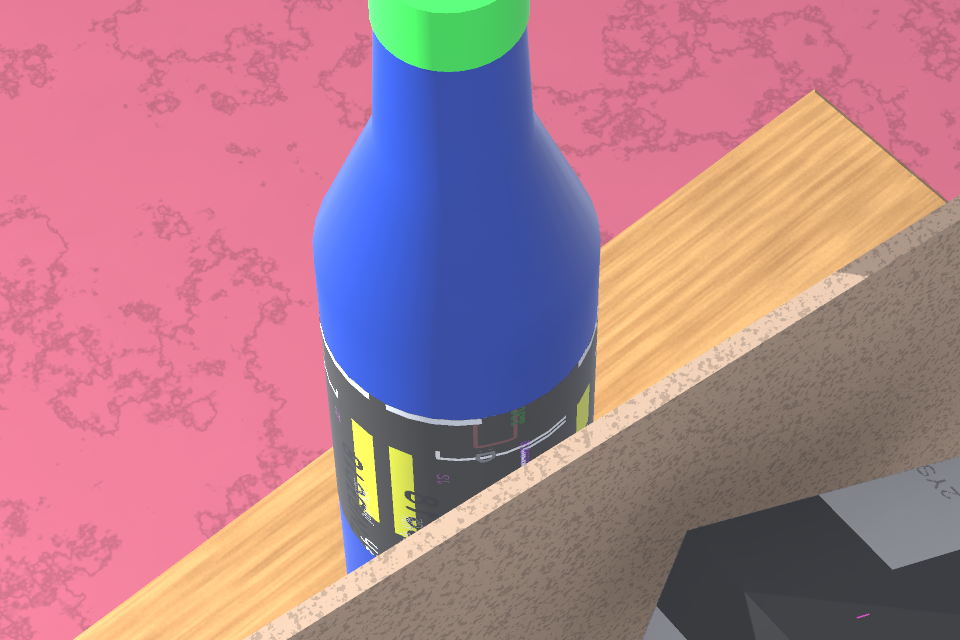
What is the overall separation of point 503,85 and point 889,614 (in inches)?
4.88

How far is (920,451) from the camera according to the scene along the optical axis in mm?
642

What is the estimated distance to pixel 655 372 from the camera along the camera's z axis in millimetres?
744

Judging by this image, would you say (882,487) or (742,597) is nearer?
(742,597)

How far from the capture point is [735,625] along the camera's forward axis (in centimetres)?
54.4

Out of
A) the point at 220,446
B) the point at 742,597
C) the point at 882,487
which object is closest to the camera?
the point at 742,597

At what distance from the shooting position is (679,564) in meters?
0.554

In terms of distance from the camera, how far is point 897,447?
0.631 m

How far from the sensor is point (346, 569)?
2.333ft

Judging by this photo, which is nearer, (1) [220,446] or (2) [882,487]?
(2) [882,487]

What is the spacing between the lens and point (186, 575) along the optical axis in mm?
713

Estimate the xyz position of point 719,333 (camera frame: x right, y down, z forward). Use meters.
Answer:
(0.062, 0.004, 0.750)

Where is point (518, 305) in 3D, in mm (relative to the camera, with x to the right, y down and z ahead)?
(8, -3, 578)

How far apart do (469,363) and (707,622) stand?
0.075 m

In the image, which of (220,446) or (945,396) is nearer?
(945,396)

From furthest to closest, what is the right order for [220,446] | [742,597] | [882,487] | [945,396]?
[220,446] > [945,396] > [882,487] > [742,597]

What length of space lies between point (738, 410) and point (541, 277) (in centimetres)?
4.9

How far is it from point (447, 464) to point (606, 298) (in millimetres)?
148

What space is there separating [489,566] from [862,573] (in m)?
0.073

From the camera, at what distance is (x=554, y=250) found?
57.8 centimetres

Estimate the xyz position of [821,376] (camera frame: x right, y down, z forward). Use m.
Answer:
(0.068, 0.011, 0.576)

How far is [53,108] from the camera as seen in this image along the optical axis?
1978 millimetres
